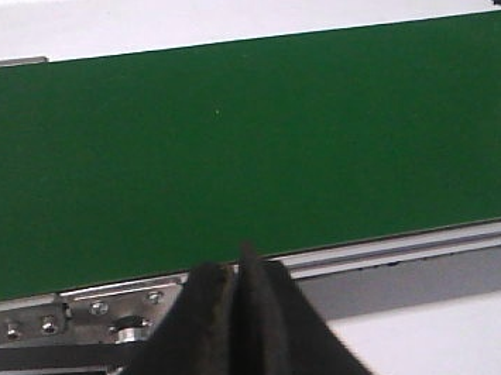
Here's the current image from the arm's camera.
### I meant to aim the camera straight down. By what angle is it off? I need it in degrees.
38 deg

